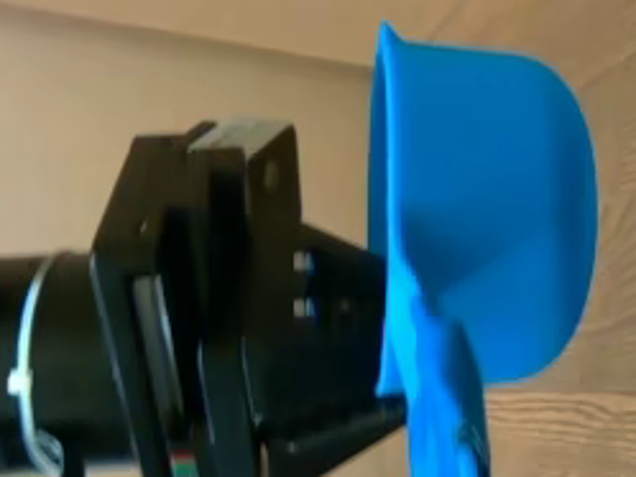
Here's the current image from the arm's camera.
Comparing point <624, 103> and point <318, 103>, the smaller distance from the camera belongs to point <624, 103>.
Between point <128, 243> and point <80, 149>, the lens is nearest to point <128, 243>.
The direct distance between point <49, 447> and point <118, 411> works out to 1.8 cm.
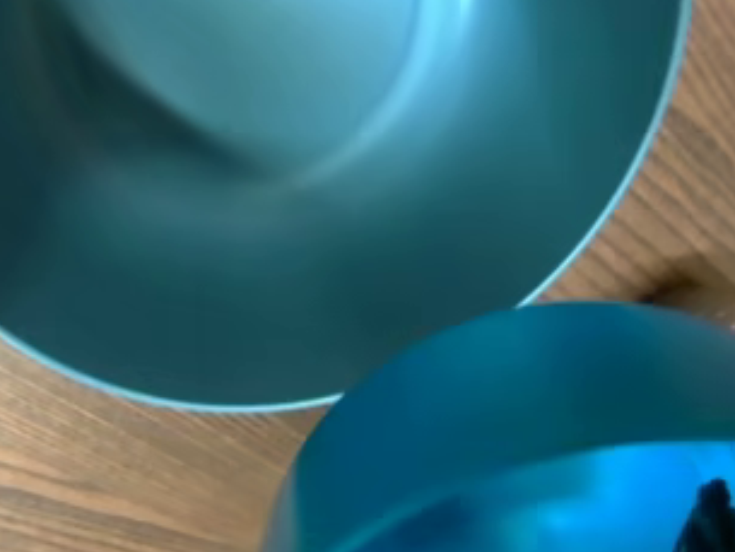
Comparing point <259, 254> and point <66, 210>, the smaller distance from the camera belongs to point <66, 210>.
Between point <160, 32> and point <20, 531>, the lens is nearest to point <160, 32>.
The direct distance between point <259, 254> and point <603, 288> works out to 18.7 cm.
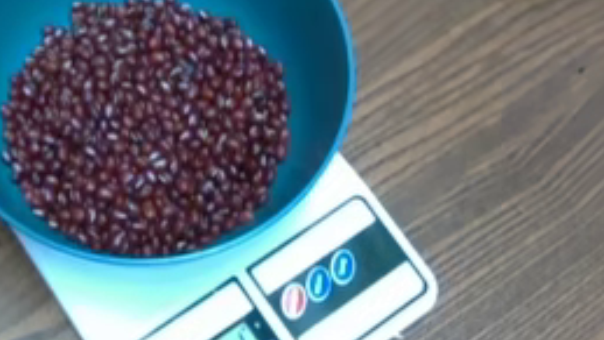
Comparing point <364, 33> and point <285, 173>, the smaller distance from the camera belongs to point <285, 173>.
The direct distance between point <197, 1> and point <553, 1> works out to 21.4 cm.
